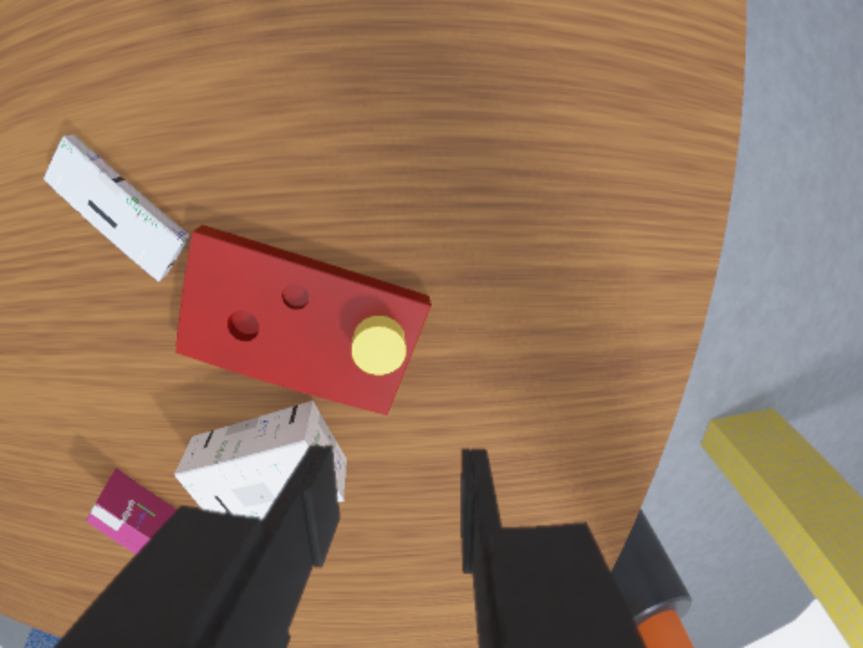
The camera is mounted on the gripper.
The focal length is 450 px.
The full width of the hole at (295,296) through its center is 1.2 cm.
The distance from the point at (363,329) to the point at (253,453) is 8.1 cm.
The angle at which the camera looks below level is 64°.
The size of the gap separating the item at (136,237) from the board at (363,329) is 0.4 cm.
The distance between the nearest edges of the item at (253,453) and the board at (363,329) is 1.1 cm.
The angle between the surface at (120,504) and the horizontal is 89°.
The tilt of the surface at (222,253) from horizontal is 1°.
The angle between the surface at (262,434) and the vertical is 0°.
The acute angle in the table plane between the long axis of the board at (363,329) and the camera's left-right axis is 21°.
